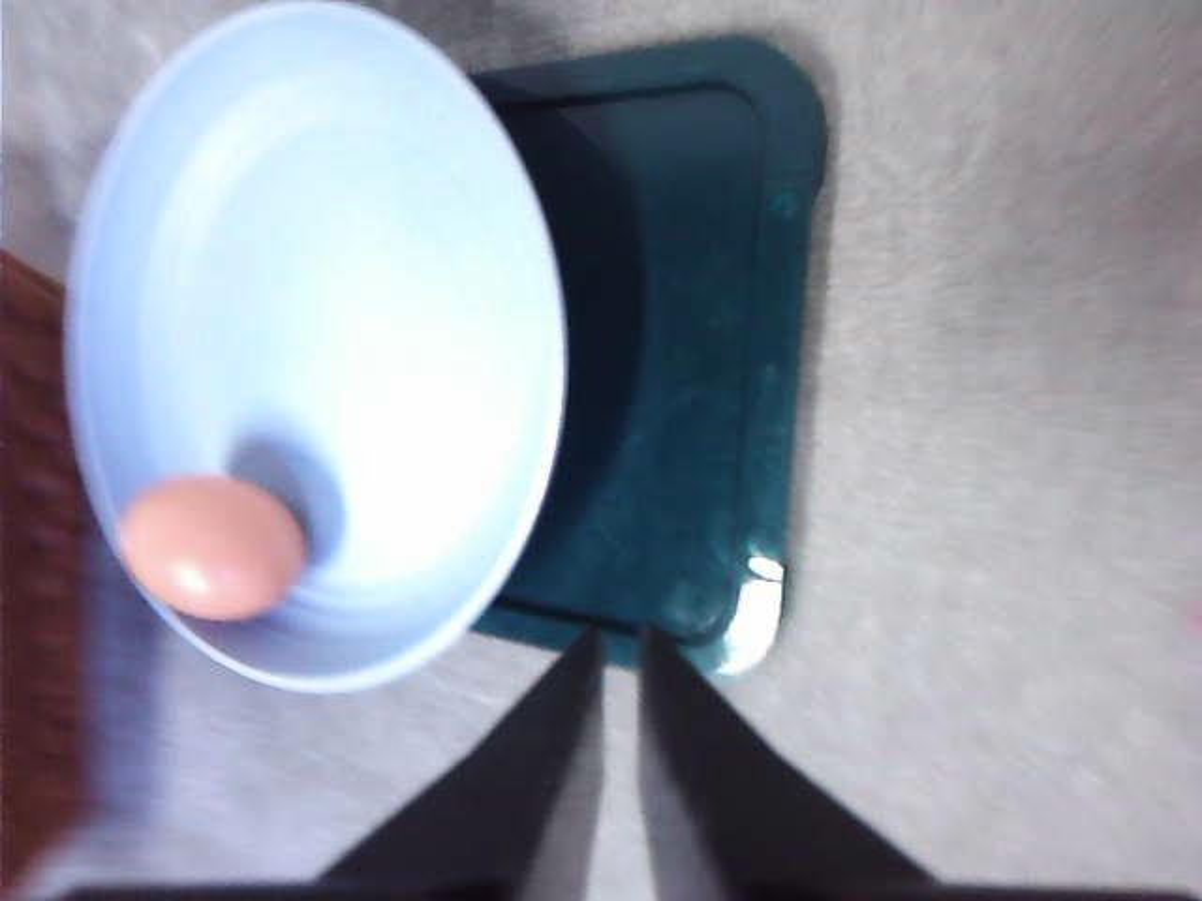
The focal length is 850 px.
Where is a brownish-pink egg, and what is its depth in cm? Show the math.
Pixel: (215, 549)
Edge pixels: (213, 475), (213, 620)
Apparent span = 620 - 475 = 145 px
Actual span ≈ 4.4 cm
Distance = focal length · actual span / apparent span = 850 · 4.4 / 145 = 25.8 cm
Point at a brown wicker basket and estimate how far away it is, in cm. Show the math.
Pixel: (34, 565)
Edge pixels: (45, 276), (45, 853)
Apparent span = 853 - 276 = 577 px
Actual span ≈ 22.7 cm
Distance = focal length · actual span / apparent span = 850 · 22.7 / 577 = 33.4 cm
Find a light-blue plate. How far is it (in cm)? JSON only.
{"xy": [339, 284], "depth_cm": 26.8}
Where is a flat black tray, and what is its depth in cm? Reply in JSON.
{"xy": [697, 376], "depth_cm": 22.0}
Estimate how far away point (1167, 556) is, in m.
0.179
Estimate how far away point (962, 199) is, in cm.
19.1
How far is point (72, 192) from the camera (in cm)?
33.9
